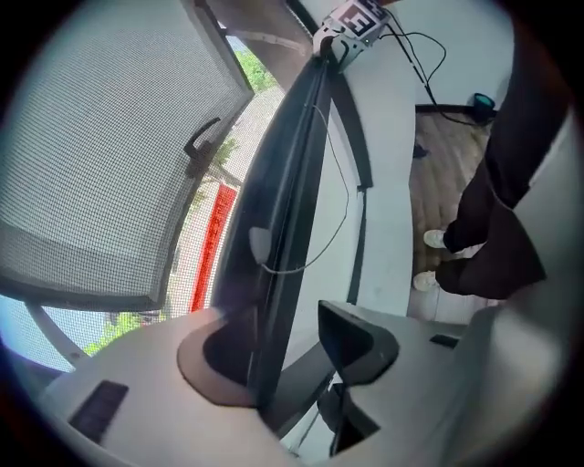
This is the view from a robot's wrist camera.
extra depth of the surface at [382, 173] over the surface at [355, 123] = 26 centimeters
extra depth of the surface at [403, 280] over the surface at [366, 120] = 19 centimeters
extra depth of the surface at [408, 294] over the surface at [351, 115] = 16 centimeters
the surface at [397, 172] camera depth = 73 centimeters
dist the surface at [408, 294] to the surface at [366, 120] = 96 centimeters
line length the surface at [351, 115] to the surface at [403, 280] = 93 centimeters
